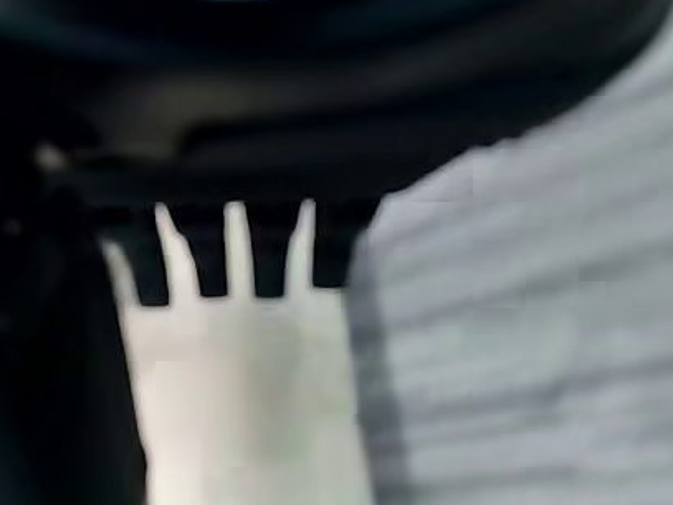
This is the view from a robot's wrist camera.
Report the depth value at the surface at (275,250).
It's roughly 0.127 m from the lens.
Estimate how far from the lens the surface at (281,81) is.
About 0.053 m from the camera.
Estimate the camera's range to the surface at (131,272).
About 0.115 m.
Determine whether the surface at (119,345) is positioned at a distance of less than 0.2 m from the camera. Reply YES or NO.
YES
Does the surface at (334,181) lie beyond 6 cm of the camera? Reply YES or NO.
YES
